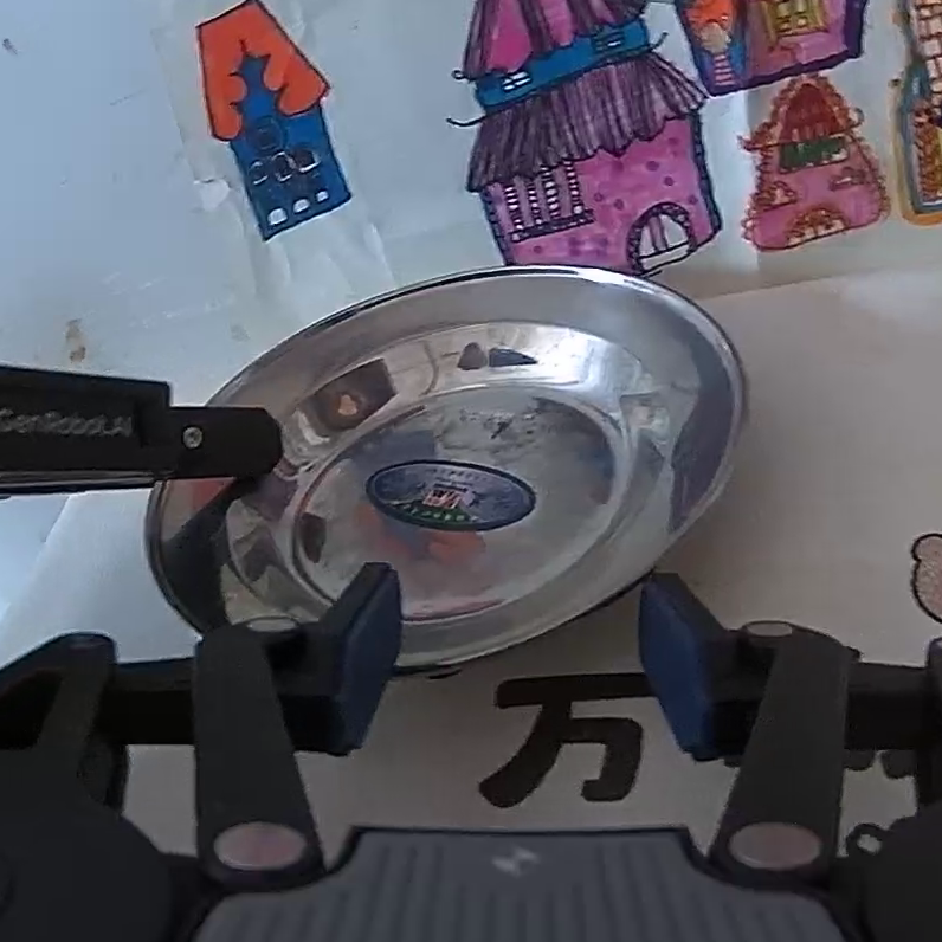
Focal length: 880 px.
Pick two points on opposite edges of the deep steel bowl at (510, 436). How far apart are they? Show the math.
True size ≈ 14.4 cm
Edges: (153, 569), (742, 373)
Size in the image = √((742 − 153)² + (569 − 373)²) = 621 px
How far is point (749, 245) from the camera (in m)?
0.282
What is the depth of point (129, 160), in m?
0.284
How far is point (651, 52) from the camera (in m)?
0.254
